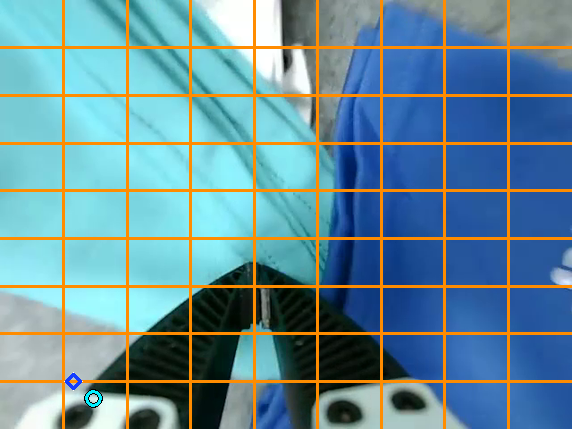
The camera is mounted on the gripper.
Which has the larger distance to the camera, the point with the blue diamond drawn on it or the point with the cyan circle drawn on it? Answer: The point with the blue diamond drawn on it
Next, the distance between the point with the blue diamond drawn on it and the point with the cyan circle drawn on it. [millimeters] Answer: 84 millimeters
